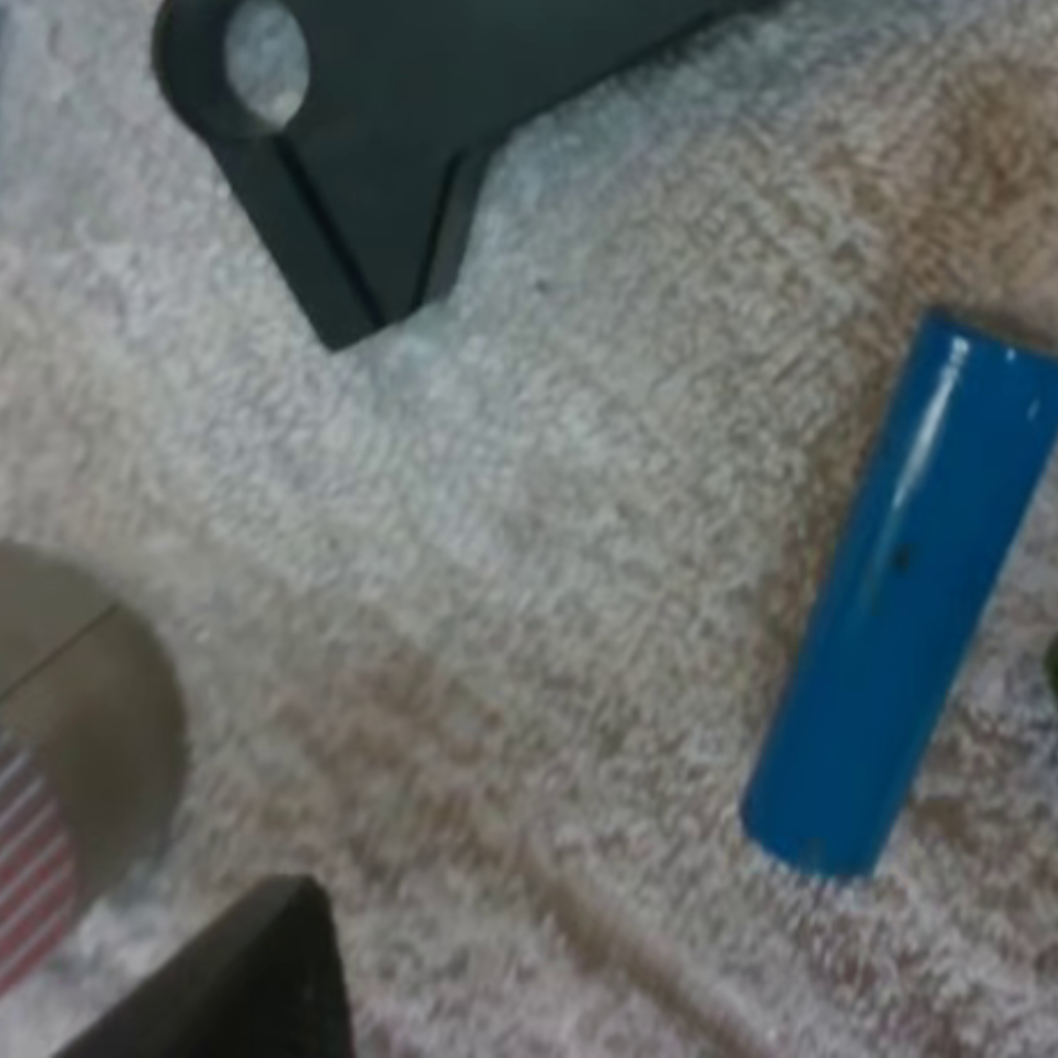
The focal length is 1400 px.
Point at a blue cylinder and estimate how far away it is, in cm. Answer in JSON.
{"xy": [980, 408], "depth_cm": 14.3}
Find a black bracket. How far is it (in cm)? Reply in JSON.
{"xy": [438, 51], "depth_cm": 14.2}
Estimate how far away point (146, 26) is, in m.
0.155
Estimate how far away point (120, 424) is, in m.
0.171
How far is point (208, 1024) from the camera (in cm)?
8.1
